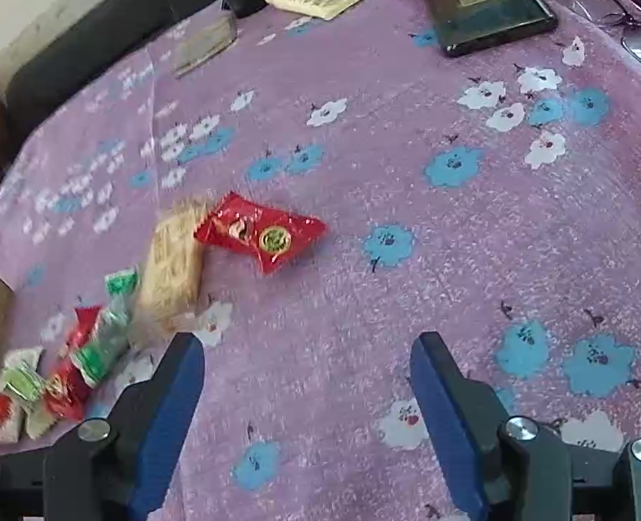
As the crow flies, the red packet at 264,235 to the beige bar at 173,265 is 6.1 centimeters.
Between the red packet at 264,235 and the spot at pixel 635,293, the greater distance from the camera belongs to the red packet at 264,235.
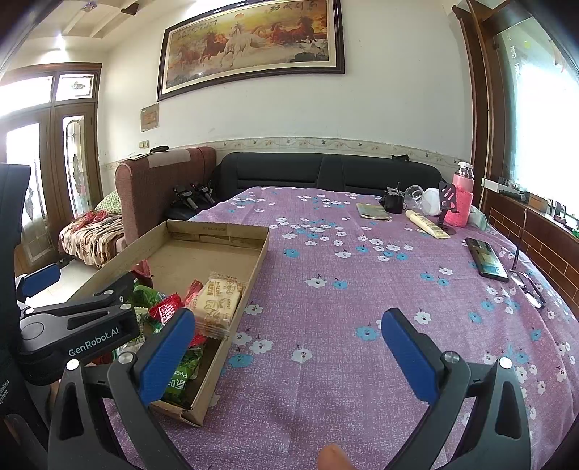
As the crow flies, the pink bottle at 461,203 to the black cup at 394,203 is 20.8 centimeters.
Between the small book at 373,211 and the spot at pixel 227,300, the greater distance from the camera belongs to the small book at 373,211.
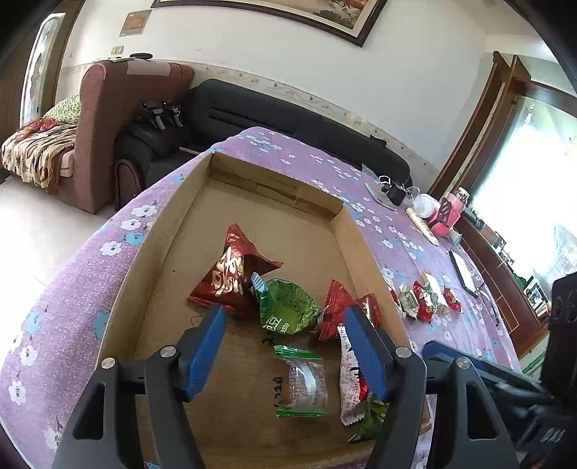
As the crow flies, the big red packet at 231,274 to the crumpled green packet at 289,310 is 4.5 centimeters.
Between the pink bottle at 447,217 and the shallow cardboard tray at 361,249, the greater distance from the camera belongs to the pink bottle.
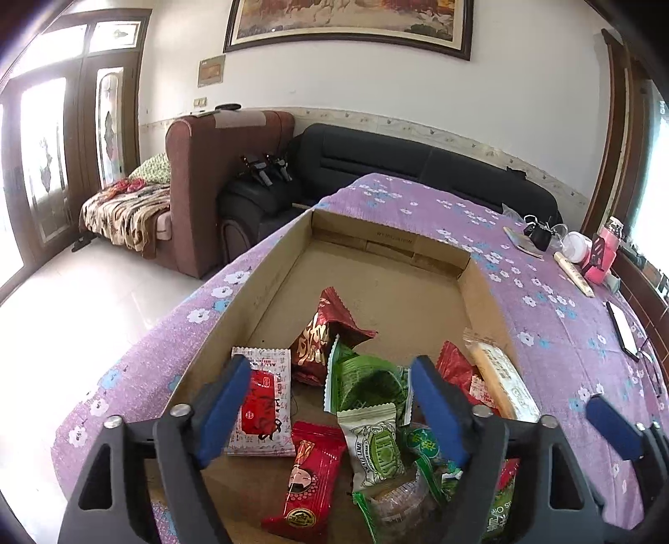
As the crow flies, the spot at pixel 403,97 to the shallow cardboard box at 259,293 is 178.4 centimeters.
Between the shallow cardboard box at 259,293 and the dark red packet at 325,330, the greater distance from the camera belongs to the shallow cardboard box.
